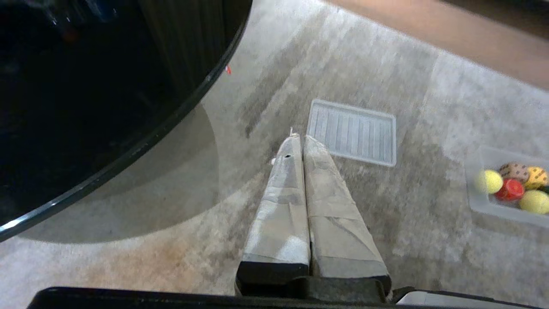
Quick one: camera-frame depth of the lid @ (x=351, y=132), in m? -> Looks like 0.848 m.
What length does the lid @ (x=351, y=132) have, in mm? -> 278 mm, roughly.
